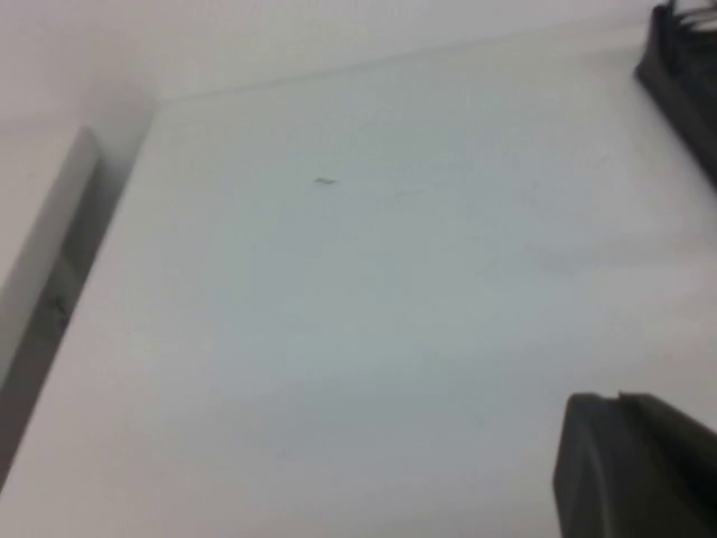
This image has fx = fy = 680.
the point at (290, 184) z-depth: 18 in
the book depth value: No book in view
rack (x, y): (686, 79)
